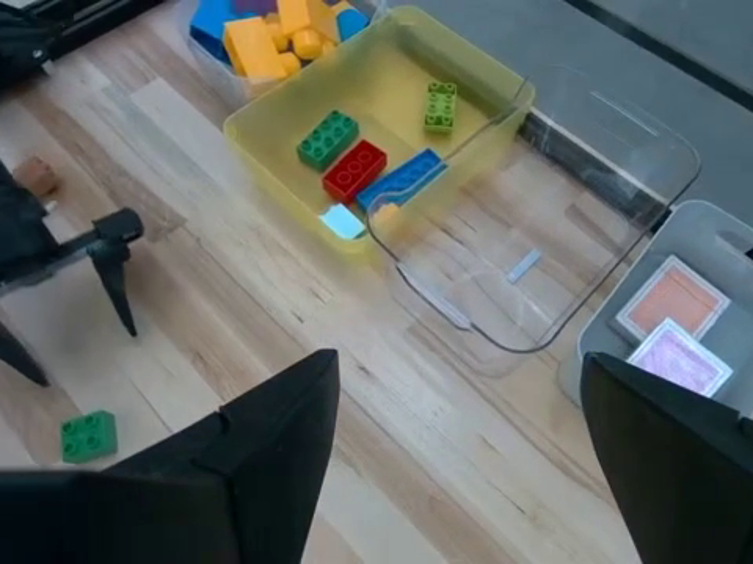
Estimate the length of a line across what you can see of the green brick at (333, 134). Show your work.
True size ≈ 6.7 cm
Edge pixels: (306, 162), (350, 118)
Size in pixels = √((350 − 306)² + (162 − 118)²) = 62 px
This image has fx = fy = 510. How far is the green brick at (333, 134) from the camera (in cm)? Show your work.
Distance = focal length × true size / size in pixels = 510 × 6.7 / 62 = 55.1 cm
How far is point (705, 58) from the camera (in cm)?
186.0
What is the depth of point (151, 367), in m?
0.437
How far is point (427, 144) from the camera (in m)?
0.547
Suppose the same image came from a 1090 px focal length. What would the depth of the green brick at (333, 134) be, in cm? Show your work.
Distance = focal length × true size / size in pixels = 1090 × 6.7 / 62 = 117.8 cm
